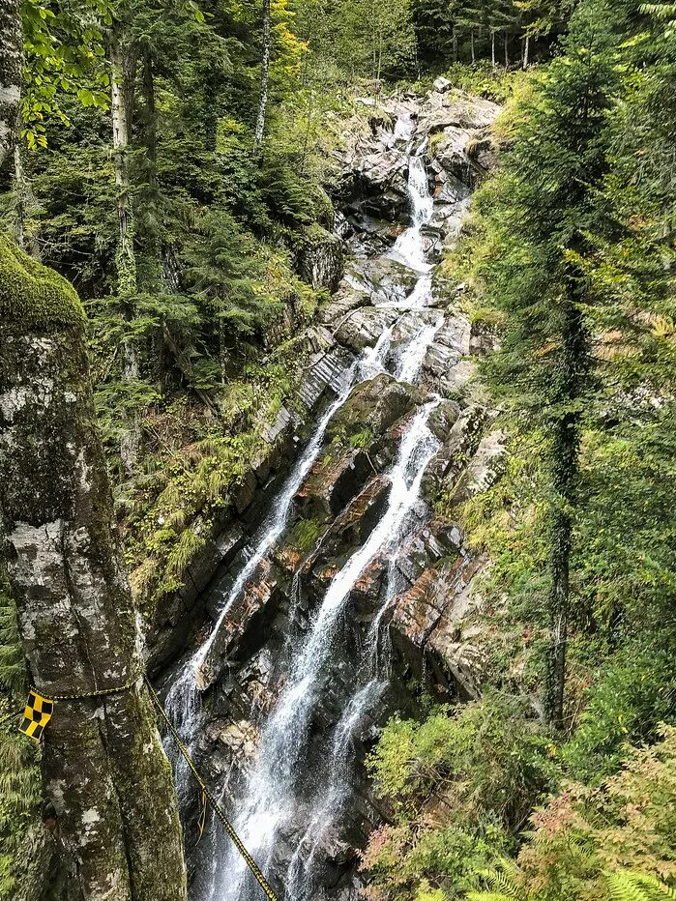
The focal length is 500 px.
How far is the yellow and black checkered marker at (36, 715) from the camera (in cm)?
254.1
